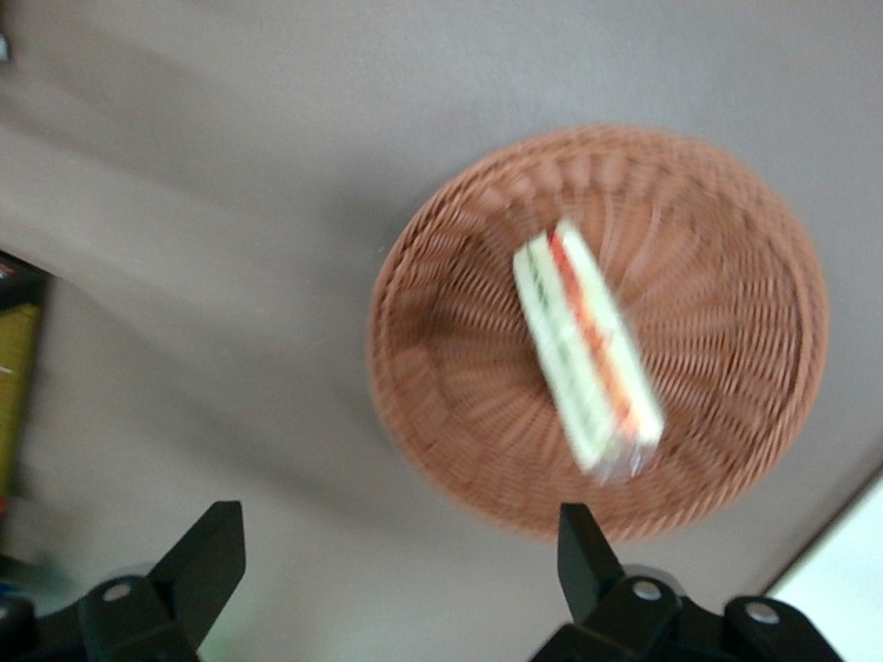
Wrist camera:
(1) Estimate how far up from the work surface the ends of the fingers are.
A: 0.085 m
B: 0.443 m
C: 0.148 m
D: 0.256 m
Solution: D
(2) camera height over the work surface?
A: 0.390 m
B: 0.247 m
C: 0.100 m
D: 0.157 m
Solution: A
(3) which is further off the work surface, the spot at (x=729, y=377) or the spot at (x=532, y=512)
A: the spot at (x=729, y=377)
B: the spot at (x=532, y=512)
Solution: B
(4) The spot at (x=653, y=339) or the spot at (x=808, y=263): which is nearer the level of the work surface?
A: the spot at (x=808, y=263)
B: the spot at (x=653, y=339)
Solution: B
